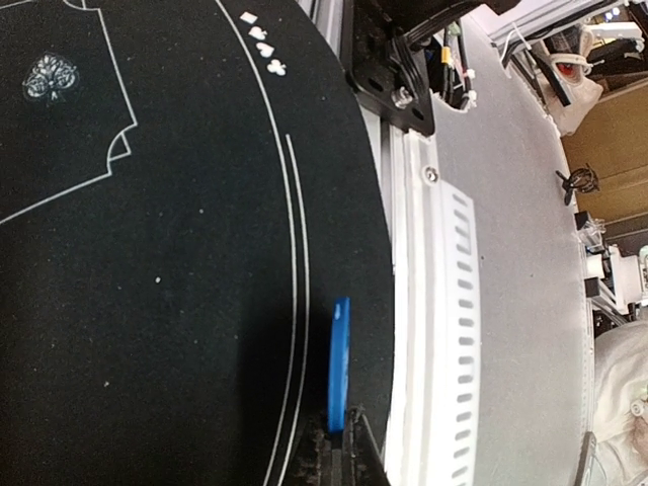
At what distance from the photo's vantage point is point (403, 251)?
0.16 metres

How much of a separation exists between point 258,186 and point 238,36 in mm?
73

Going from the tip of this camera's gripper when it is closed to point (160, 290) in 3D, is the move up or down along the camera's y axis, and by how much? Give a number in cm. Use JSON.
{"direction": "up", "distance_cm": 4.1}

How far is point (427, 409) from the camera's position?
0.495 ft

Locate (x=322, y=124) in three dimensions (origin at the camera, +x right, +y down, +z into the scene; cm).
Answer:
(-0.5, -5.8, 14.5)

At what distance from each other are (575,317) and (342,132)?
40.2 cm

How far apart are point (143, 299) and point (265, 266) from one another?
0.04 meters

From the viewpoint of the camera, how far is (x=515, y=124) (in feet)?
1.13

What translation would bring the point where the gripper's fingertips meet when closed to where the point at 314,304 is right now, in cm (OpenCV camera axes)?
(-0.8, -3.3, 3.0)

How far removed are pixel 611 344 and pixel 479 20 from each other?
702 millimetres

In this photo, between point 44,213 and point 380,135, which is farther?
point 380,135

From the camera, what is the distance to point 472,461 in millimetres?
168

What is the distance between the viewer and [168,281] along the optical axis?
9.3 centimetres

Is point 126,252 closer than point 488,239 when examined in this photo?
Yes

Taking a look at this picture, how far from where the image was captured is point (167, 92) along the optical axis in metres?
0.10

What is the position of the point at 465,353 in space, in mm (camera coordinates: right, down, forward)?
(75, 58, 179)

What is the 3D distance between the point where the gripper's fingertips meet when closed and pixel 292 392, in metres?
0.02

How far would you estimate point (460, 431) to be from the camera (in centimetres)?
16.5

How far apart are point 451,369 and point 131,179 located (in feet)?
0.56

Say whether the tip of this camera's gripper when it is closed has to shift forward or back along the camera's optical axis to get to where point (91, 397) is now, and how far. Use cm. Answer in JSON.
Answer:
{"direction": "back", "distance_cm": 2.2}

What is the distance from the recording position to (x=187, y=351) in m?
0.09

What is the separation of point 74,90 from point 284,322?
108 millimetres

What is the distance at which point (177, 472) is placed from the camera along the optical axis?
0.08 m

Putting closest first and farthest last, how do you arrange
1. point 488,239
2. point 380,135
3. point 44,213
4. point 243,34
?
point 44,213, point 243,34, point 380,135, point 488,239

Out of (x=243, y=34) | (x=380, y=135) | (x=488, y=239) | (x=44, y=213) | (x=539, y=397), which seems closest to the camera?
(x=44, y=213)

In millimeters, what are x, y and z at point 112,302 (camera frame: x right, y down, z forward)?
(-62, 14, 81)

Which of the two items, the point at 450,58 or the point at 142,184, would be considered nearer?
the point at 142,184
